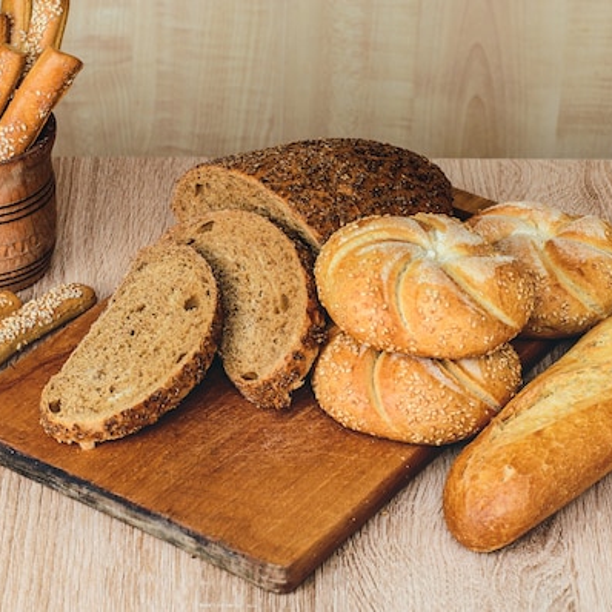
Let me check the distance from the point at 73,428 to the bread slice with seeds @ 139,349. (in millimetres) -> 57 mm
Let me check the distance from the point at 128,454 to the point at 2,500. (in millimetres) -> 65 mm
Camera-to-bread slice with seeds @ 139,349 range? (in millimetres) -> 989 mm
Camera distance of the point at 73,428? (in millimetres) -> 959 mm
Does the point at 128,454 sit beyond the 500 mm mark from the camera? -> yes
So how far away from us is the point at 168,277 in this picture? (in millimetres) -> 1016 mm
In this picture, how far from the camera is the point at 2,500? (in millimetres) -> 950 mm
